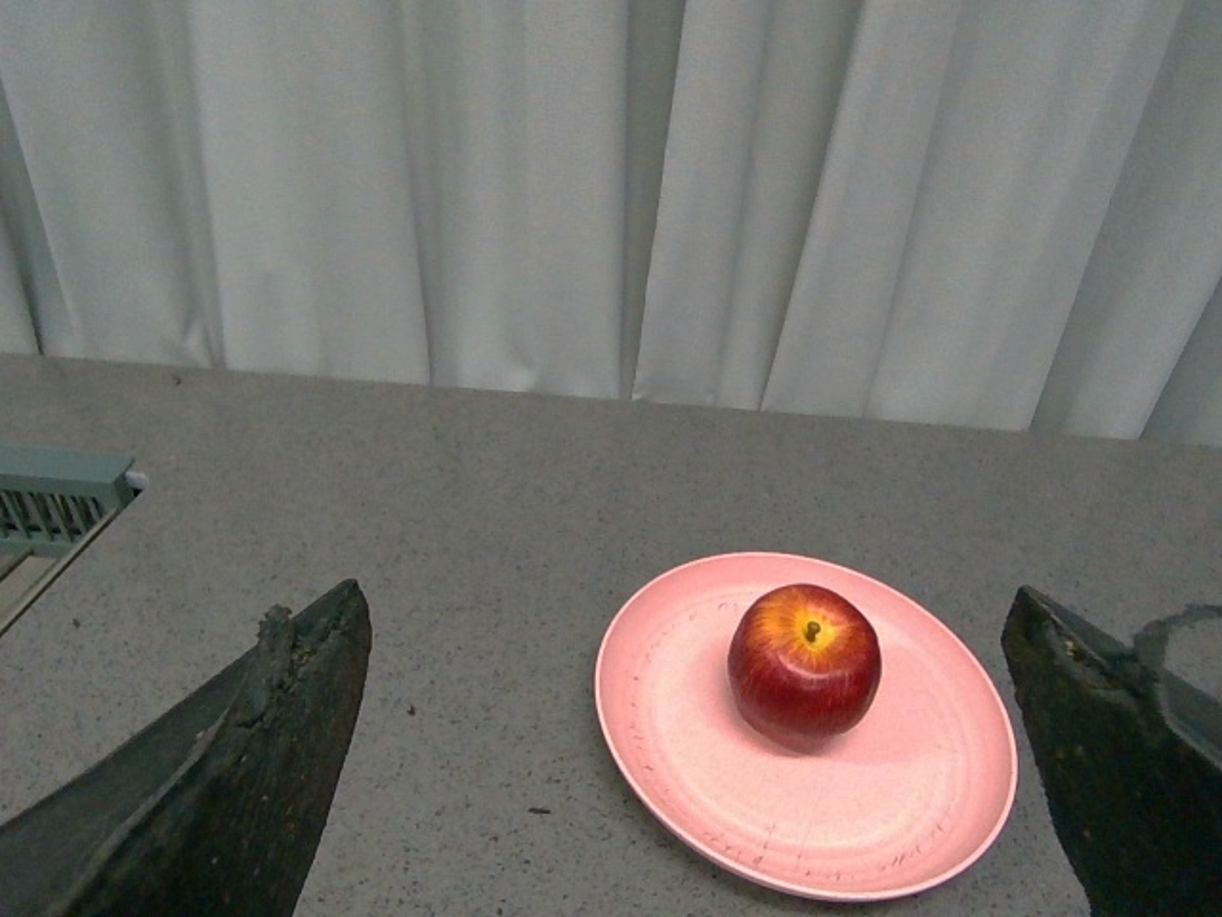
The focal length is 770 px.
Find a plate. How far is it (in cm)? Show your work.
Pixel: (881, 816)
Edge pixels: (610, 629), (1001, 824)
Span in the image = √((1001 − 610)² + (824 − 629)²) = 437 px
Actual span ≈ 22.1 cm
Depth = focal length × actual span ÷ span in the image = 770 × 22.1 ÷ 437 = 38.9 cm
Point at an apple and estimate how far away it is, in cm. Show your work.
Pixel: (804, 660)
Edge pixels: (769, 736), (839, 596)
Span in the image = √((839 − 769)² + (736 − 596)²) = 157 px
Actual span ≈ 8.2 cm
Depth = focal length × actual span ÷ span in the image = 770 × 8.2 ÷ 157 = 40.2 cm
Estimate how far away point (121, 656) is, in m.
0.449
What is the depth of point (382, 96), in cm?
61.6
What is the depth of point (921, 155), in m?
0.607
